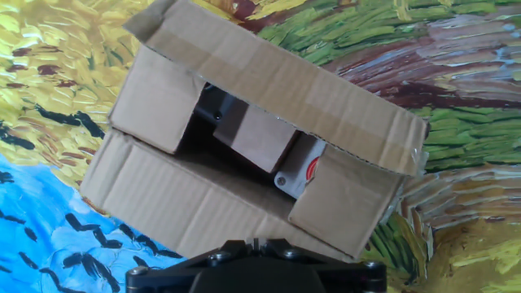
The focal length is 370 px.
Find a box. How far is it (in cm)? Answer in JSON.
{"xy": [198, 204], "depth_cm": 26.5}
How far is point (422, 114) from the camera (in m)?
0.390
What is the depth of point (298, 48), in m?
0.401
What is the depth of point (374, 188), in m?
0.256
